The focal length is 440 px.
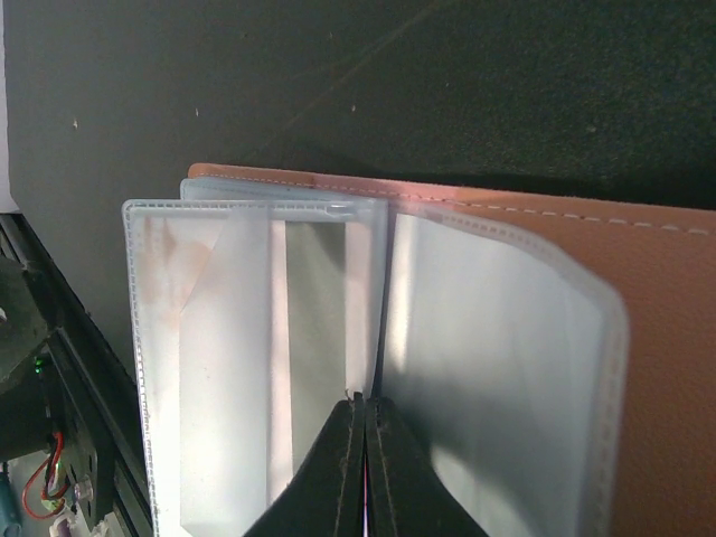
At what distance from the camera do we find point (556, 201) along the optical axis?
6.8 centimetres

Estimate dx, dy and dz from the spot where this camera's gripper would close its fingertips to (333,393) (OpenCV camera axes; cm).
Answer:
(-0.7, -0.4, 0.8)

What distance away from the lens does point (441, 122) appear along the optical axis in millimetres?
84

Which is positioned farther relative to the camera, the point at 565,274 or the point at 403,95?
the point at 403,95

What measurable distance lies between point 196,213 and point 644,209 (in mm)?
84

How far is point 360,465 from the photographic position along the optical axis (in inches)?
2.75

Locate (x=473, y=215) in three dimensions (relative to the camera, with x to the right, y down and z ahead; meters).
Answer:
(0.022, -0.010, 0.079)

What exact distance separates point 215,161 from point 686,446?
0.139m

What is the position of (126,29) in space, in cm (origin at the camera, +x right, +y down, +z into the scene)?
(-10.0, -10.7, 19.2)

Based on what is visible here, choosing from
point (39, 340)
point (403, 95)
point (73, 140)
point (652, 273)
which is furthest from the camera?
point (73, 140)

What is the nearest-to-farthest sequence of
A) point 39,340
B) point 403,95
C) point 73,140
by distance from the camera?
1. point 403,95
2. point 39,340
3. point 73,140

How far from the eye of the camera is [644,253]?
61 mm

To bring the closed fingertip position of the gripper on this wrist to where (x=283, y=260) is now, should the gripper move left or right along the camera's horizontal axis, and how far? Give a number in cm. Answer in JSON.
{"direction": "left", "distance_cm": 1.9}

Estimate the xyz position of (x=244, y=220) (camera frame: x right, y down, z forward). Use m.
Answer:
(-0.024, -0.011, 0.098)

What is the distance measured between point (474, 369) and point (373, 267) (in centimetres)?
2.9

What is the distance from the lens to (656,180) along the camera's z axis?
6.0 centimetres

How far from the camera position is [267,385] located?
0.108 m

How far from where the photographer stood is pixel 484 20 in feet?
0.250

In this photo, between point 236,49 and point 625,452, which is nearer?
point 625,452

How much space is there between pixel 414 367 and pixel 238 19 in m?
0.113

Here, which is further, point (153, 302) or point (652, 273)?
point (153, 302)

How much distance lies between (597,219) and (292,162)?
77 millimetres

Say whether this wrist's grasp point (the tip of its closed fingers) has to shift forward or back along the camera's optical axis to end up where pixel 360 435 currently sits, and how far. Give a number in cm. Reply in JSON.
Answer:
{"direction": "back", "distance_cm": 1.8}

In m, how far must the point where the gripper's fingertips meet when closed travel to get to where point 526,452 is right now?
0.033

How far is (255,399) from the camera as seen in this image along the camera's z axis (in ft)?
0.356

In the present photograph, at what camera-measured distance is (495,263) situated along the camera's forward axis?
0.252 ft

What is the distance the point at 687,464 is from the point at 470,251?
0.045 meters
